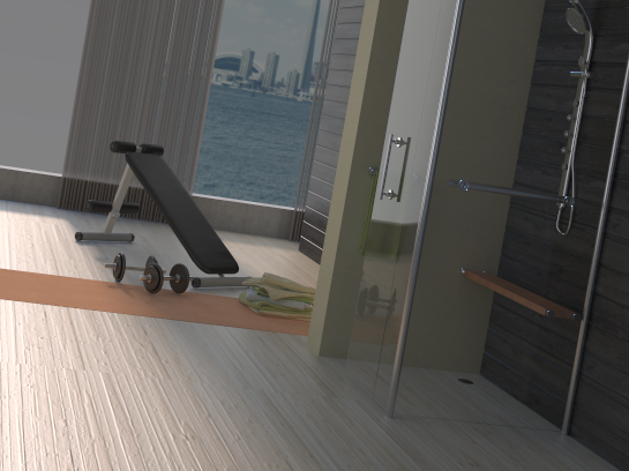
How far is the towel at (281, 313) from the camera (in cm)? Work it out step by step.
Edges: (251, 310), (311, 312)
Actual span ≈ 34.7 cm
Span in pixels = sqrt((311 - 251)^2 + (312 - 310)^2) = 60 px
Focal length ≈ 1020 px
Depth = focal length * actual span / span in pixels = 1020 * 34.7 / 60 = 589.9 cm
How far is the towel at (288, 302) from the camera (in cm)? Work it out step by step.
Edges: (240, 295), (311, 306)
Actual span ≈ 42.1 cm
Span in pixels = sqrt((311 - 240)^2 + (306 - 295)^2) = 72 px
Depth = focal length * actual span / span in pixels = 1020 * 42.1 / 72 = 596.4 cm
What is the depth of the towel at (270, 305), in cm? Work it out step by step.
Edges: (239, 296), (310, 313)
Actual span ≈ 43.1 cm
Span in pixels = sqrt((310 - 239)^2 + (313 - 296)^2) = 73 px
Depth = focal length * actual span / span in pixels = 1020 * 43.1 / 73 = 602.2 cm
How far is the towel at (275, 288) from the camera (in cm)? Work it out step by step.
Edges: (243, 281), (311, 302)
Actual span ≈ 41.5 cm
Span in pixels = sqrt((311 - 243)^2 + (302 - 281)^2) = 71 px
Depth = focal length * actual span / span in pixels = 1020 * 41.5 / 71 = 596.2 cm
